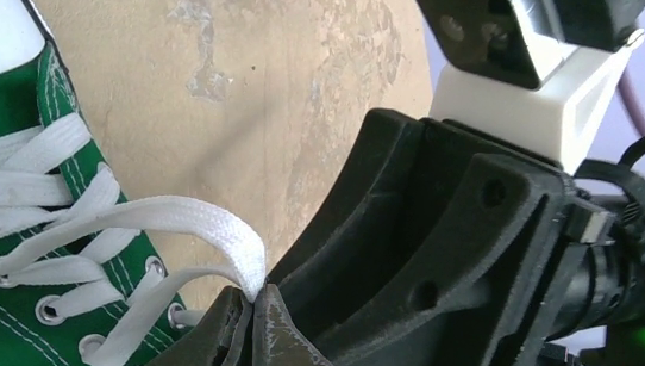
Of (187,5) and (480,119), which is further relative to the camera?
(187,5)

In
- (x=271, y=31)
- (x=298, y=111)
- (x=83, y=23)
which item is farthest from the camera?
(x=298, y=111)

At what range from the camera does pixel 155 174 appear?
0.801 ft

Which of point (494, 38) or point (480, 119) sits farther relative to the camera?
point (480, 119)

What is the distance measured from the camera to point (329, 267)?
0.17m

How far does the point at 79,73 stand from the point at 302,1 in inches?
7.58

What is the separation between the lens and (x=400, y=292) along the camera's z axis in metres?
0.14

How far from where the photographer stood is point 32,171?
13.9 centimetres

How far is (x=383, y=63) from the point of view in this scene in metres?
0.48

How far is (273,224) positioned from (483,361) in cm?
20.1

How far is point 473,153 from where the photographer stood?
0.16m

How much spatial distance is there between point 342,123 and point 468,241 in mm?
281

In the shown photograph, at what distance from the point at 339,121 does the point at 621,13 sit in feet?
0.91

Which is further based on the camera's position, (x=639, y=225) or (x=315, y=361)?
(x=639, y=225)

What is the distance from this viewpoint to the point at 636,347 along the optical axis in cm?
22.6

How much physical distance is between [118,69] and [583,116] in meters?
0.18

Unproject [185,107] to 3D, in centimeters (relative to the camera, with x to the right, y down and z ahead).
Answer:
(-7.2, -3.9, 26.2)

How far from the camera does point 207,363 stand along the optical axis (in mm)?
84

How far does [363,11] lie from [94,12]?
274 millimetres

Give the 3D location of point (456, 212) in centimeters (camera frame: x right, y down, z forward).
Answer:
(3.6, 0.8, 14.4)

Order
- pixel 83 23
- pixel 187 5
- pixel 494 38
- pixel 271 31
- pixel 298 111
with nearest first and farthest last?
pixel 494 38 → pixel 83 23 → pixel 187 5 → pixel 271 31 → pixel 298 111

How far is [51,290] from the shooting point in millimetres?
140

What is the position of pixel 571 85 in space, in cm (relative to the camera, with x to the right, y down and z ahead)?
(7.1, -2.8, 15.4)
